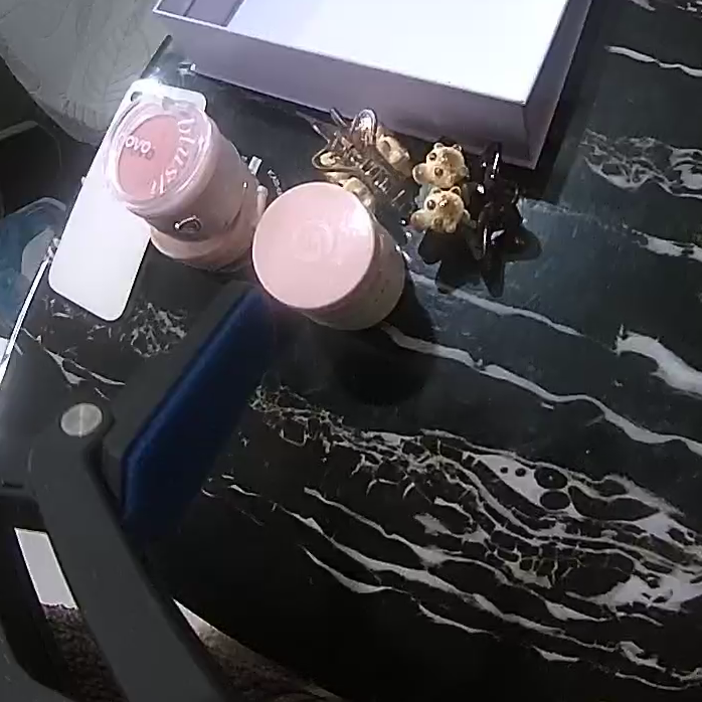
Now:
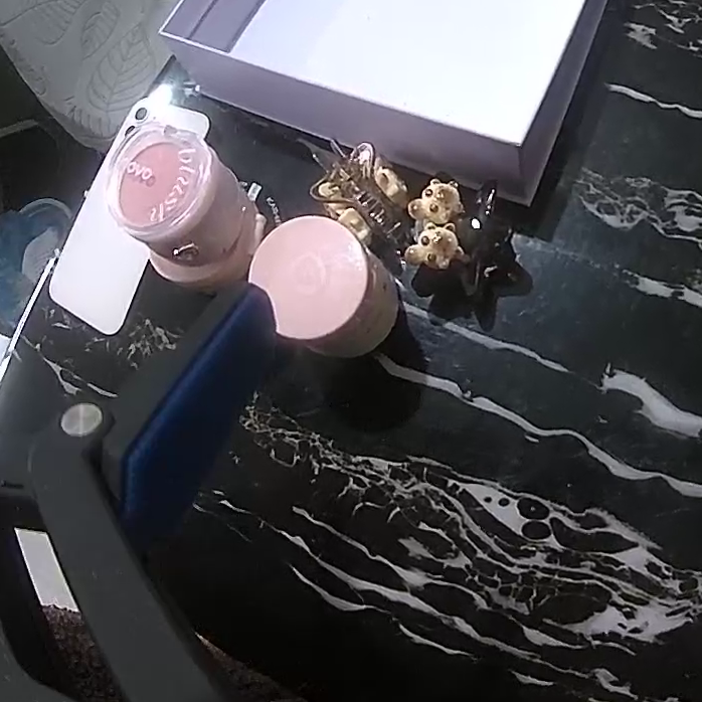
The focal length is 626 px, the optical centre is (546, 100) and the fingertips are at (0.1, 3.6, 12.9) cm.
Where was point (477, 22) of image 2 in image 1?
out of view
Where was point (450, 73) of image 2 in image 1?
[451, 35]
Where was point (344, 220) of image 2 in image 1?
[347, 188]
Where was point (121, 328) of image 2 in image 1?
[123, 313]
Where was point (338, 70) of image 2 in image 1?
[335, 39]
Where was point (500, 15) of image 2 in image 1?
out of view
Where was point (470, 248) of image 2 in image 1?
[476, 213]
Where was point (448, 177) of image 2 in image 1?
[451, 141]
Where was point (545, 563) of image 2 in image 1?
[565, 534]
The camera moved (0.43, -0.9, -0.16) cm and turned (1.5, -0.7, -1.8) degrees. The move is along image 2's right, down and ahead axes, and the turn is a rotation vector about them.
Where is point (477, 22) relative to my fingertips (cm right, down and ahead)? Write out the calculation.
In image 1: out of view, so can't triangulate
Estimated depth ≈ 32.1 cm
Right of the camera = (x - centre x) · depth / focal length = (477 - 546) · 32.1 / 626 = -3.5 cm
Down from the camera = (y - centre y) · depth / focal length = (22 - 100) · 32.1 / 626 = -4.0 cm
From the fingertips = (right, down, depth) - fingertips = (-3.5, -4.0, 32.1) - (0.1, 3.6, 12.9) = (-3.6, -7.6, 19.2) cm
Between the fingers? no
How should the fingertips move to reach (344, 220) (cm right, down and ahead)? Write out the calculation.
In image 1: (347, 188)
Lens distortion: too large to triangulate
Estimated depth ≈ 24.7 cm
Right of the camera ≈ -8.4 cm
Down from the camera ≈ 5.0 cm
From the fingertips = (right, down, depth) - fingertips = (-8.4, 5.0, 24.7) - (0.1, 3.6, 12.9) = (-8.5, 1.4, 11.8) cm
Between the fingers? no
